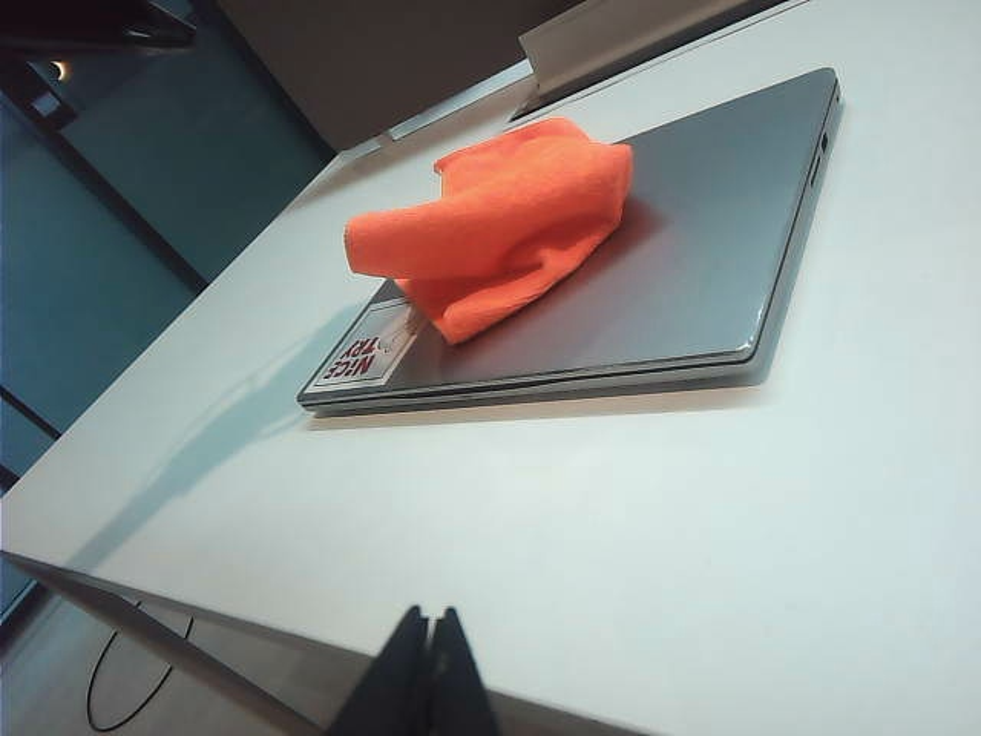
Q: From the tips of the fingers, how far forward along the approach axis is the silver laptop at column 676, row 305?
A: 22.0 centimetres.
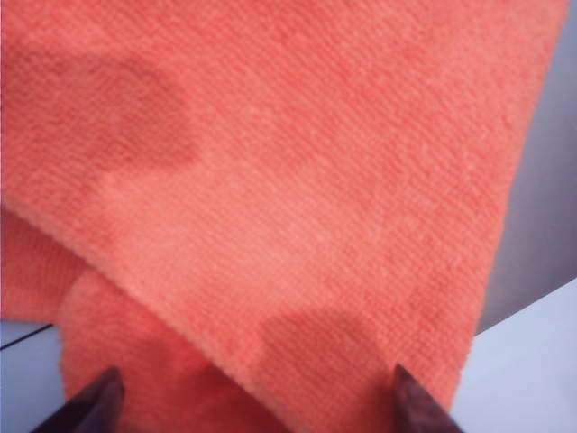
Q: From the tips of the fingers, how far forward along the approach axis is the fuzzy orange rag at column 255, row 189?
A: 3.7 centimetres.
